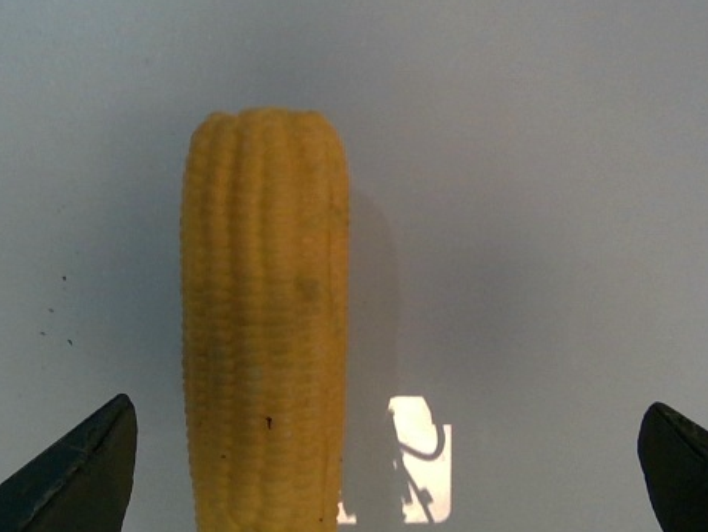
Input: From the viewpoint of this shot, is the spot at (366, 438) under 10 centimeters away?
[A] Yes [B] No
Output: [B]
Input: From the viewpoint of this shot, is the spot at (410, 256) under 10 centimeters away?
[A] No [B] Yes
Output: [A]
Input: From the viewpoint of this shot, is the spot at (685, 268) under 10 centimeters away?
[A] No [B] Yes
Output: [A]
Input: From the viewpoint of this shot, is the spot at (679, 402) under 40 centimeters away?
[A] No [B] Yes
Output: [B]
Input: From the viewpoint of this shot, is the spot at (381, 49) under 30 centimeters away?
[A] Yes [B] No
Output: [A]
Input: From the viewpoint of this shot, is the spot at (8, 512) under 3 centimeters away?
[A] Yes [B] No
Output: [B]
